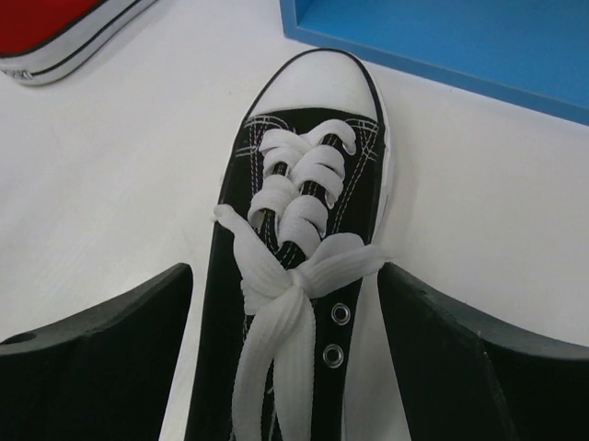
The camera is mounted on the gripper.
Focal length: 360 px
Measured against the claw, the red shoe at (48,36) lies left.
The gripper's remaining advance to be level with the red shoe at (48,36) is 18.1 cm.
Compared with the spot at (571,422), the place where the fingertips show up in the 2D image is higher.
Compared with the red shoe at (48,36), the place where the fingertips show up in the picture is lower.
